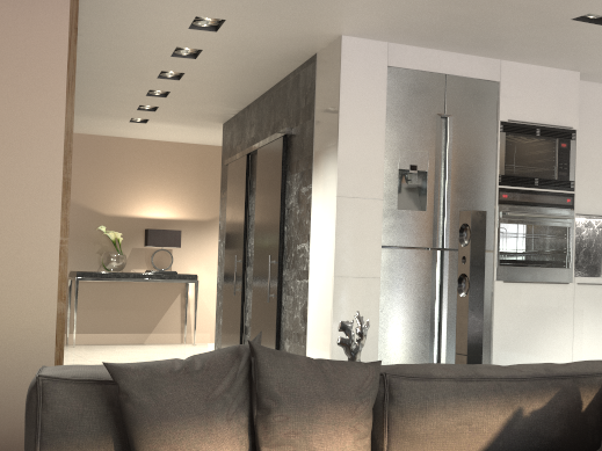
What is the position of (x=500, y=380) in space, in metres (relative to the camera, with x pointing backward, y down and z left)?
(-3.45, 0.54, -0.68)

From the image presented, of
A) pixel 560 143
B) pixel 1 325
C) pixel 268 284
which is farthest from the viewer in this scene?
pixel 268 284

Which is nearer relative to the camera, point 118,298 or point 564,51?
point 564,51

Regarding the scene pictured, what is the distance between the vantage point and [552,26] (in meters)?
5.95

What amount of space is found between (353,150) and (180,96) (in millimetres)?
3256

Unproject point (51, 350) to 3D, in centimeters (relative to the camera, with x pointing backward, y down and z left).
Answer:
(-541, 64, 125)

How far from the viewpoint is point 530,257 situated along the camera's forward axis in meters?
7.07

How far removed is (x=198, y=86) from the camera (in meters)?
8.80

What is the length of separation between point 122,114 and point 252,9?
16.2 ft

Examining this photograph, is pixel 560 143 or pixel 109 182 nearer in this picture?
pixel 560 143

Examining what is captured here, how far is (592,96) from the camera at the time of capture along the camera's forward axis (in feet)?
24.9

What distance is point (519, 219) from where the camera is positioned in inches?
277

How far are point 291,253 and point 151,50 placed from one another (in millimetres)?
1751

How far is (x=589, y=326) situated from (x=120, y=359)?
17.2 ft

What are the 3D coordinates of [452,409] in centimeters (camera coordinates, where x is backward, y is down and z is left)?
(-335, 61, -50)

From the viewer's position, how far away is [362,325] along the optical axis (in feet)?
13.5

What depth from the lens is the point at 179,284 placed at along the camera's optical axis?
42.6ft

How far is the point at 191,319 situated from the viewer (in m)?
13.0

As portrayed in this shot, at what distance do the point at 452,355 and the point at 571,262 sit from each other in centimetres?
118

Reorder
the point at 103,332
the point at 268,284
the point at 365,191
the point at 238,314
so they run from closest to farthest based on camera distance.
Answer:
1. the point at 365,191
2. the point at 268,284
3. the point at 238,314
4. the point at 103,332

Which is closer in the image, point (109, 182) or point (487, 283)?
point (487, 283)

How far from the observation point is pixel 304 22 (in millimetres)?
6271

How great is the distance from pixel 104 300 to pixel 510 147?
6.94 meters
